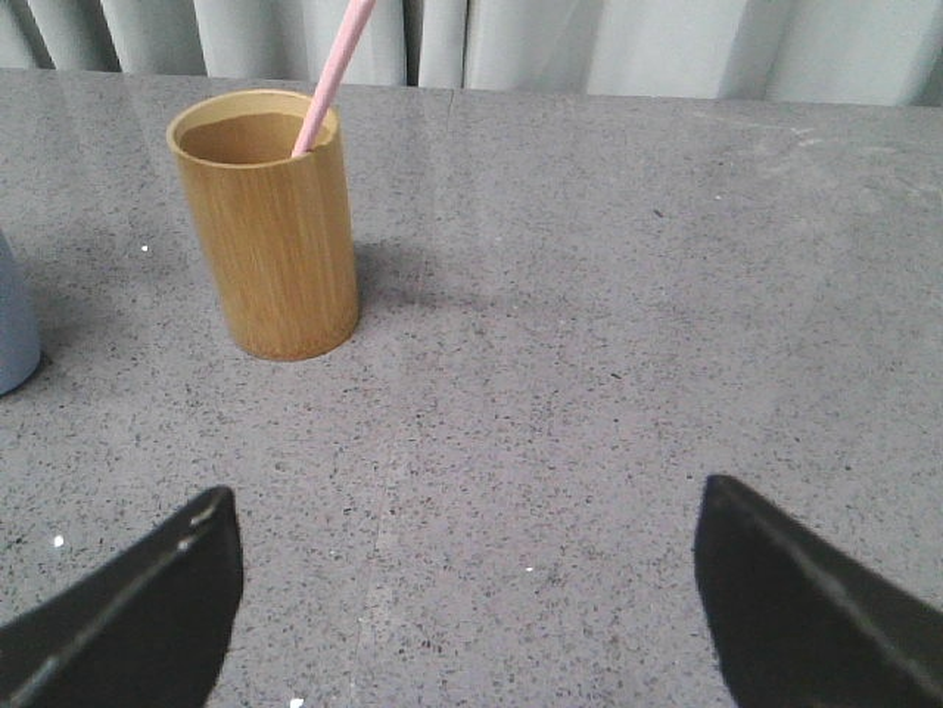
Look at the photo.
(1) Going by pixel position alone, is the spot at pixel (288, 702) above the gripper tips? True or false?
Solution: false
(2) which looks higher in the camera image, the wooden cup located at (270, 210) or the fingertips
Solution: the wooden cup located at (270, 210)
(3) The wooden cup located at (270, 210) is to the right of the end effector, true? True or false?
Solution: false
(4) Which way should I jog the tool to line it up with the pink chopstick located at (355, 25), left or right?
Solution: left
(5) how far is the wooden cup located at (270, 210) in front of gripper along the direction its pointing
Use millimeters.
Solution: 246 millimeters
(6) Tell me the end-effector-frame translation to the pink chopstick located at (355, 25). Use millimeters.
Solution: 47 millimeters left; 84 millimeters up; 208 millimeters forward
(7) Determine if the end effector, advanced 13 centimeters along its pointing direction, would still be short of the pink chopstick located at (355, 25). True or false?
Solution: true
